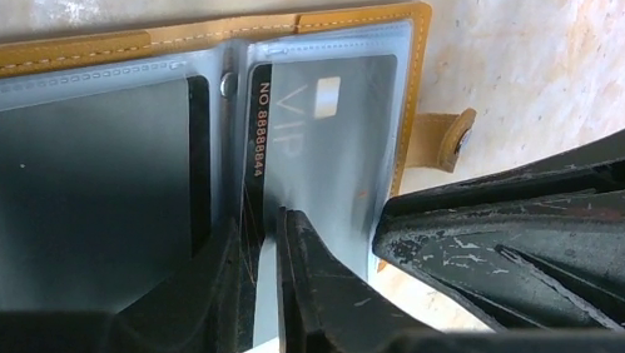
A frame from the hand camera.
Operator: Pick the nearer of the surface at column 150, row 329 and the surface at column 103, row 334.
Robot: the surface at column 103, row 334
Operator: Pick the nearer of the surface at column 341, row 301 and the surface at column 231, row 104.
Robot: the surface at column 341, row 301
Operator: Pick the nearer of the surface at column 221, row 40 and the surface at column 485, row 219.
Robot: the surface at column 221, row 40
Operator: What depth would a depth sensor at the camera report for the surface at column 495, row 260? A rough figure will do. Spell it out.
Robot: sixteen centimetres
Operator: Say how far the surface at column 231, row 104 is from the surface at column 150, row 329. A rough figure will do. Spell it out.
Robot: seven centimetres
